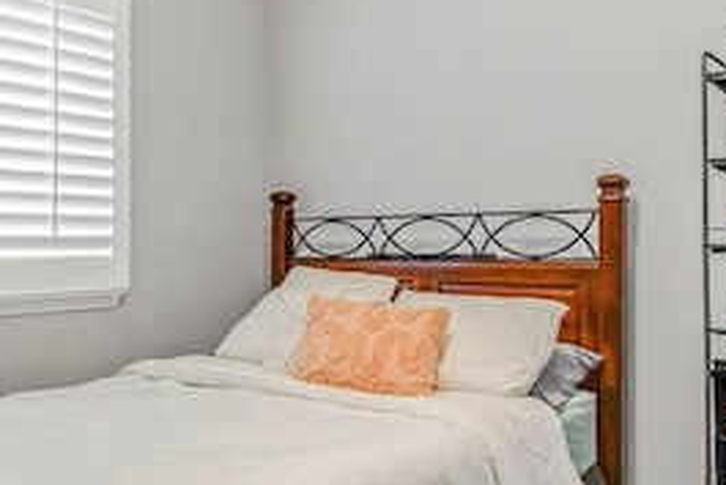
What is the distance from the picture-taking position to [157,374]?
9.82 ft

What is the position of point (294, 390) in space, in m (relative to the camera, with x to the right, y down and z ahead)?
(-0.21, 0.44, 2.69)

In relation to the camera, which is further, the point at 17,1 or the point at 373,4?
the point at 373,4

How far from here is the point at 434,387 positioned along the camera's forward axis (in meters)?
2.75

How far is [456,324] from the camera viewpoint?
290cm

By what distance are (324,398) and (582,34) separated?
5.26 ft

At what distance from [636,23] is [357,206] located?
1300 millimetres

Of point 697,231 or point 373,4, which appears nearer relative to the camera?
point 697,231

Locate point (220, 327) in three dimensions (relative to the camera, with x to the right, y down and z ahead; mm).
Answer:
(-616, 367, 3865)

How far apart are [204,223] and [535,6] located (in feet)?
5.14

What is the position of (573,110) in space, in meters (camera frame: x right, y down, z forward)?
(0.74, -0.46, 3.24)

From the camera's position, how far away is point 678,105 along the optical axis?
119 inches

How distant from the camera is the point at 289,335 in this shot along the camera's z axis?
126 inches

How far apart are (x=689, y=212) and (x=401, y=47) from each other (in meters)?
1.32

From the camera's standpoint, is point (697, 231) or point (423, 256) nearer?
point (697, 231)

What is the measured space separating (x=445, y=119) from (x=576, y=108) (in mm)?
532

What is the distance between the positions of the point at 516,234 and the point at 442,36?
83 cm

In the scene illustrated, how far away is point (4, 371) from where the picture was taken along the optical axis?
2.98 meters

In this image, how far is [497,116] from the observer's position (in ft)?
11.2

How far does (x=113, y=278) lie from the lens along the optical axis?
334 cm

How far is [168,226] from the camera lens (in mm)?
3598
